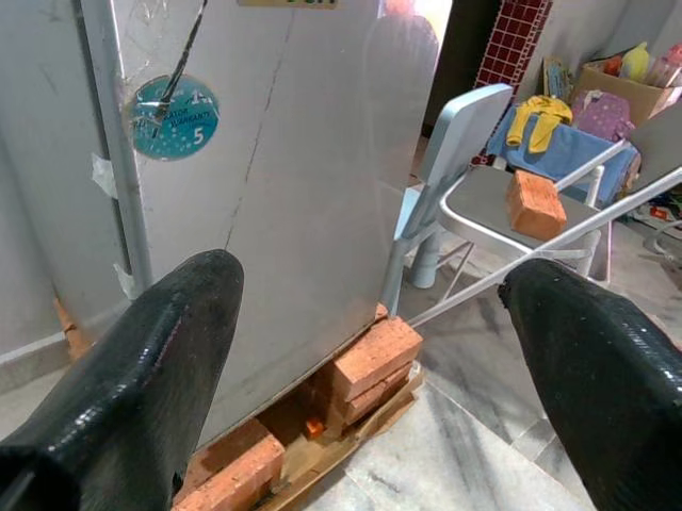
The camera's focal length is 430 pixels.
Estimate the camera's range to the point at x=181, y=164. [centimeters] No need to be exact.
Approximately 37 cm.
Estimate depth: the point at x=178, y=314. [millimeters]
Approximately 69 mm.
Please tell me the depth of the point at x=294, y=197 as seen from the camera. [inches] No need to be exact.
Approximately 20 in.
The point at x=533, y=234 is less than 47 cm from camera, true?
No.
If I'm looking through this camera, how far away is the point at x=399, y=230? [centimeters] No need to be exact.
Approximately 106 cm.
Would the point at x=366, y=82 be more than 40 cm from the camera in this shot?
Yes.
